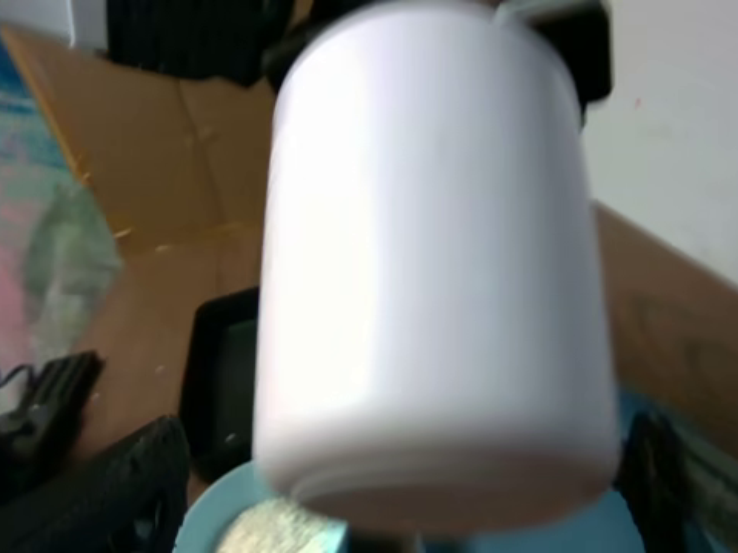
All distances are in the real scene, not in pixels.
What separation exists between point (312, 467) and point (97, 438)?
1.764 feet

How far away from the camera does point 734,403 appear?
39.5cm

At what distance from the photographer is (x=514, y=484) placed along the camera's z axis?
0.253 feet

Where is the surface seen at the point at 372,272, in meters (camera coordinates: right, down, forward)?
(0.001, -0.001, 0.079)

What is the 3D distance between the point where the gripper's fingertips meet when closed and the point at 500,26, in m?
0.088

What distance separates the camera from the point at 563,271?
0.278 ft

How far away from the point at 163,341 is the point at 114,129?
41.5cm

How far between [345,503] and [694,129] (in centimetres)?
59.9

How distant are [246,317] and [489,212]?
1.994 ft

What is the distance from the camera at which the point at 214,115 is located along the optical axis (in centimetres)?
86.2

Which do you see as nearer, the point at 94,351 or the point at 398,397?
the point at 398,397

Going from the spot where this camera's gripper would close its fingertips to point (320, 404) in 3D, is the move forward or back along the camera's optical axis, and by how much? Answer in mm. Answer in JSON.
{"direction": "back", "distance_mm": 17}

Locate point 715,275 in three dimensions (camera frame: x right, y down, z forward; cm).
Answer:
(39.4, -0.1, 54.2)

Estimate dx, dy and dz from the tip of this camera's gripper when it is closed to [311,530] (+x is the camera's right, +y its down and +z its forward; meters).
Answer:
(-0.047, 0.152, 0.273)

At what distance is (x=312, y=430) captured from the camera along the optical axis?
0.078 metres

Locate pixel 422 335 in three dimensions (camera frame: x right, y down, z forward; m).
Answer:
(0.008, 0.009, 0.074)

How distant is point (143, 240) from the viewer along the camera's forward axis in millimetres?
952

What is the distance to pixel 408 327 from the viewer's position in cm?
7.5

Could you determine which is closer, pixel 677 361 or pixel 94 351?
pixel 677 361

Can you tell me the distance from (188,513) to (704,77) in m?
0.623

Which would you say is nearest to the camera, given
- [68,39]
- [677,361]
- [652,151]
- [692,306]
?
[68,39]

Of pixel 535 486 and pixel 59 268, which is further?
pixel 59 268

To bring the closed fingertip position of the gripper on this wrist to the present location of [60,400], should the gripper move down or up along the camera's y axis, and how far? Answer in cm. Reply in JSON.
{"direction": "down", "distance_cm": 10.0}

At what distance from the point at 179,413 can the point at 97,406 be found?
14.5 centimetres

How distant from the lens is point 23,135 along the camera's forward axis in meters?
0.858

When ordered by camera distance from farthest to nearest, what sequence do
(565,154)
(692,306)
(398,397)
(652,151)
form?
(652,151) > (692,306) > (565,154) > (398,397)

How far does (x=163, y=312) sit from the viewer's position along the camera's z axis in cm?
73.2
